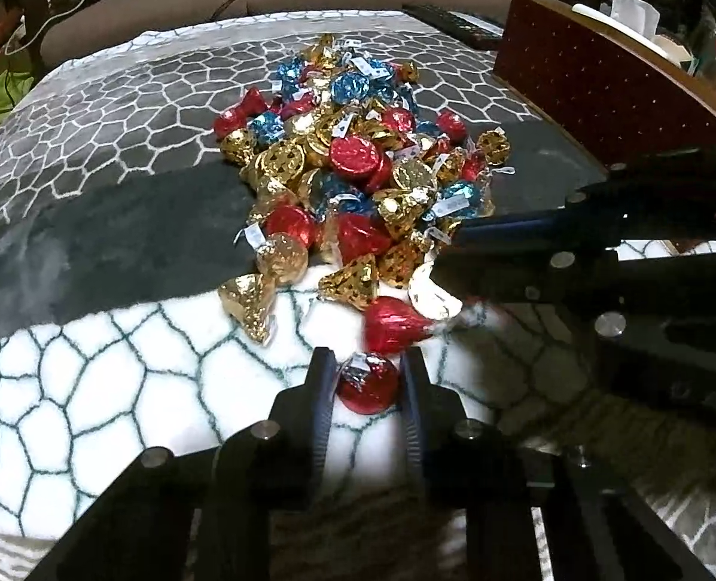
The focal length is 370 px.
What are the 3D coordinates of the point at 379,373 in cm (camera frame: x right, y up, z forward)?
(0.7, -2.7, 11.6)

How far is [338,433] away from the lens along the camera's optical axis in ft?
0.380

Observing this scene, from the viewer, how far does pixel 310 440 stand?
0.080 metres

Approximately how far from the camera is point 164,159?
7.68 inches

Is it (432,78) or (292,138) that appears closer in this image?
(292,138)

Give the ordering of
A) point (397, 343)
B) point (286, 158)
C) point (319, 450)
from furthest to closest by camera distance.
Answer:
point (286, 158), point (397, 343), point (319, 450)

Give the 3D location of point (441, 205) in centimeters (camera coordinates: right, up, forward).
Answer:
(3.5, 3.5, 14.9)

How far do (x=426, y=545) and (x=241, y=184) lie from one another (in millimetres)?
181

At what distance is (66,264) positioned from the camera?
14.5 centimetres

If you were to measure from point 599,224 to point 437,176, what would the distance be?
89mm

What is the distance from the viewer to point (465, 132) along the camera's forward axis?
0.214 meters

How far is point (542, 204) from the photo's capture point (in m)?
0.192

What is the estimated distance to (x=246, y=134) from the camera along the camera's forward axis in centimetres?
18.4

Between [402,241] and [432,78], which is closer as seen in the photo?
[402,241]

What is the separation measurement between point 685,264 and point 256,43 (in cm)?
41.6

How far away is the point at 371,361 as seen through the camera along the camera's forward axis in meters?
0.118

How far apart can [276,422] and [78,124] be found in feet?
1.021

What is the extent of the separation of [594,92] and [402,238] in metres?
0.209

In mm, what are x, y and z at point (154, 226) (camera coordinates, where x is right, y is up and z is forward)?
(-102, 31, 163)

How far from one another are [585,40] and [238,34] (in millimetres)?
374

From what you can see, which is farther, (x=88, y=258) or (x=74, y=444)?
(x=88, y=258)

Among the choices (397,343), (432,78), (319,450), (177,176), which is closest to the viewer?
(319,450)

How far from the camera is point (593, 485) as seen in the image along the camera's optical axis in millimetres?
56
